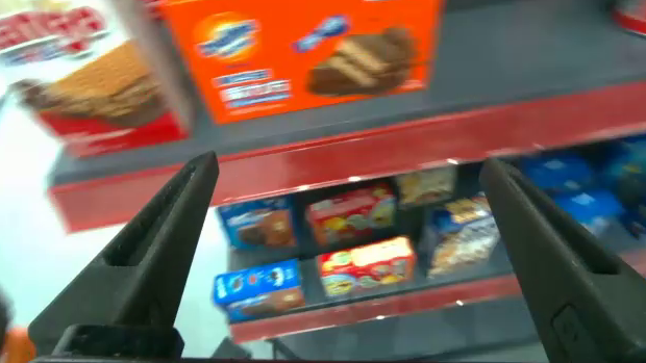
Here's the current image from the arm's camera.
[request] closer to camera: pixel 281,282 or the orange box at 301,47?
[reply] the orange box at 301,47
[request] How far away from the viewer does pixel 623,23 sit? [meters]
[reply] approx. 0.331 m
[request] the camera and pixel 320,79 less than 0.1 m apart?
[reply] no
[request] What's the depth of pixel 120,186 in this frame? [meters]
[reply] approx. 0.304 m
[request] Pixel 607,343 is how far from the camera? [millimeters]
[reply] approx. 68 mm
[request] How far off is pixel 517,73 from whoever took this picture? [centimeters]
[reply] approx. 31.2 cm
